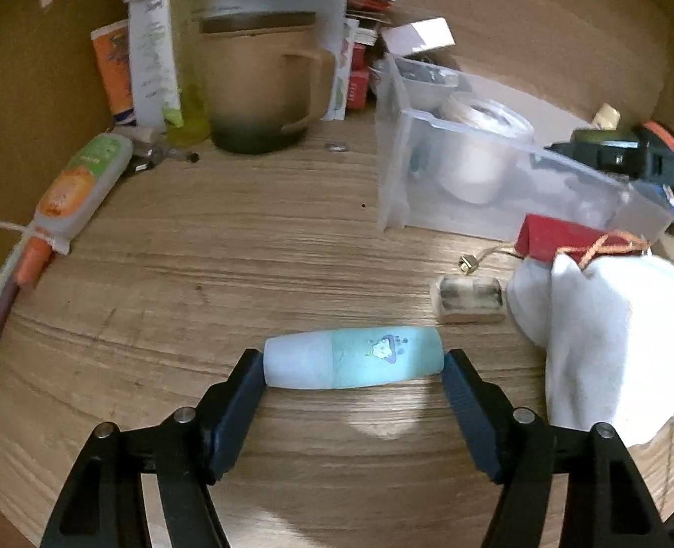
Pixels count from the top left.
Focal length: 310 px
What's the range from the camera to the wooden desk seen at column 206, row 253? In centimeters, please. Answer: The estimated depth of the wooden desk seen at column 206, row 253 from the camera is 16.1cm.
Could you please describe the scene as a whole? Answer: A wood-grain surface holds a variety of small items, including a brown mug, a translucent plastic bin with objects inside, and a white cloth pouch with an orange cord. In the foreground, the two dark fingers of a gripper are on either side of a white and pale teal cylindrical item. An orange-tipped bottle lies on the left, and further packages and containers stand towards the back.
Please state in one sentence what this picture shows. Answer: The picture shows a black two-fingered gripper positioned around a small white and pale teal cylindrical item on a wood-grain surface, with assorted household objects nearby.
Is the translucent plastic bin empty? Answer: No, the bin contains objects.
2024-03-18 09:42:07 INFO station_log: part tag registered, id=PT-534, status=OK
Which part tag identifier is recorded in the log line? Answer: PT-534
